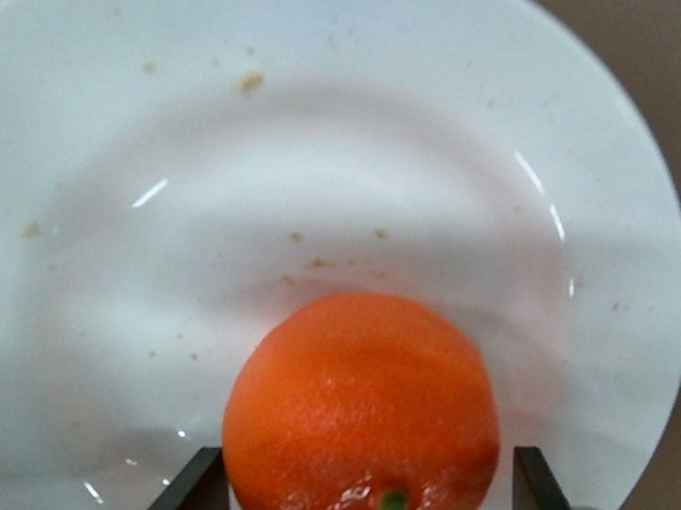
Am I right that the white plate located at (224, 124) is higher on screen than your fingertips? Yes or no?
Yes.

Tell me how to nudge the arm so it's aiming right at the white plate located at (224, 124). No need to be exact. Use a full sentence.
The lateral and vertical move bringing the gripper in line with the white plate located at (224, 124) is 4cm to the left and 10cm up.

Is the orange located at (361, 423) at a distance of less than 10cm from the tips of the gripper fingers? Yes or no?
Yes

